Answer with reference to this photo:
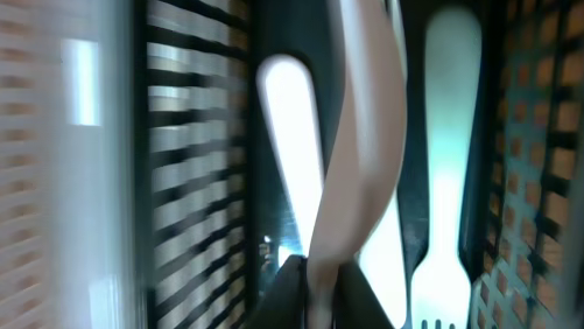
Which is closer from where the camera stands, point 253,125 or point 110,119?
point 253,125

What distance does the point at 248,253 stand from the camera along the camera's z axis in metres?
0.192

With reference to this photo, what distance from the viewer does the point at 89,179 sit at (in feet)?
0.712

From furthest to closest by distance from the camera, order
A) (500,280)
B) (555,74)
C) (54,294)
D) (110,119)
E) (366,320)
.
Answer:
1. (54,294)
2. (110,119)
3. (500,280)
4. (555,74)
5. (366,320)

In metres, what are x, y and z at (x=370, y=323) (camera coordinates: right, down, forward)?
(0.013, 0.027, 0.065)

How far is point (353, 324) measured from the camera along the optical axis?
6.5 centimetres

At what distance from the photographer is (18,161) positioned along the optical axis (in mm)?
197

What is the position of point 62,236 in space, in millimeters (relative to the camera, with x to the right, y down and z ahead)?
(-131, 41, 227)

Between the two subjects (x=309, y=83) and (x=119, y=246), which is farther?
(x=119, y=246)

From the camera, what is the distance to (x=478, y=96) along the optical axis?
15.5 cm

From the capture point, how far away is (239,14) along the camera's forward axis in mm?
173

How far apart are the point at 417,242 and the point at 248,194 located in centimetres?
8.3

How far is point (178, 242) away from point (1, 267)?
8.4cm

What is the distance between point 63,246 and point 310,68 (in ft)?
0.578

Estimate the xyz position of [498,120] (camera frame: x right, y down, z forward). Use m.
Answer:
(0.090, -0.019, 0.157)

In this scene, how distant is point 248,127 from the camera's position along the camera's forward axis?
180 mm

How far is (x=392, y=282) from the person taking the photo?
172 millimetres

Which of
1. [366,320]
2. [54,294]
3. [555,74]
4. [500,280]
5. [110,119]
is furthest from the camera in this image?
[54,294]

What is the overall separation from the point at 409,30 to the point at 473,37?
0.086 feet

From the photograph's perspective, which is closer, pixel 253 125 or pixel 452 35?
pixel 452 35

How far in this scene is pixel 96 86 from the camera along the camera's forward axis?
0.674ft

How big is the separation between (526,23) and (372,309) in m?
0.143

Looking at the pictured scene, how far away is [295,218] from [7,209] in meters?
0.142
